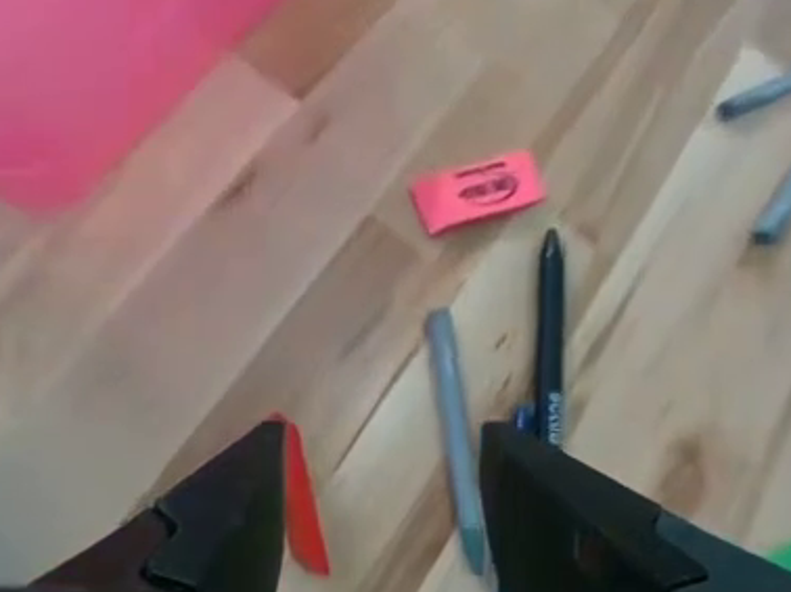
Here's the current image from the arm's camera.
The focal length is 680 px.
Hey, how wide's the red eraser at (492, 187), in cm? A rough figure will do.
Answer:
roughly 2 centimeters
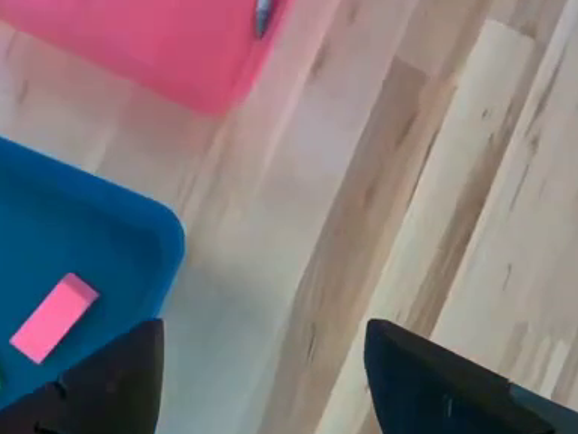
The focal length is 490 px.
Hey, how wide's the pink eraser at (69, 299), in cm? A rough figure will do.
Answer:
roughly 2 centimeters
